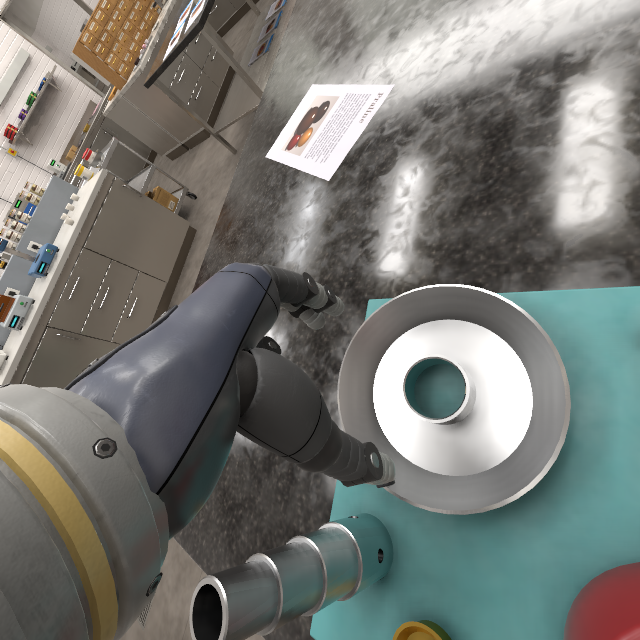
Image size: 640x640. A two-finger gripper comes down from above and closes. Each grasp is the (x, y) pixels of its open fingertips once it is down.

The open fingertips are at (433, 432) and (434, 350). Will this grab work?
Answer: Yes

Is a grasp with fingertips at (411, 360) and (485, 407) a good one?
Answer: Yes

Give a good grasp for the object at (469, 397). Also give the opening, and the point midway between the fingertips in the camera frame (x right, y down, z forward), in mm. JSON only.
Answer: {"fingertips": [[422, 429], [456, 352]], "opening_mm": 90, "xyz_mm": [129, 76, 331]}

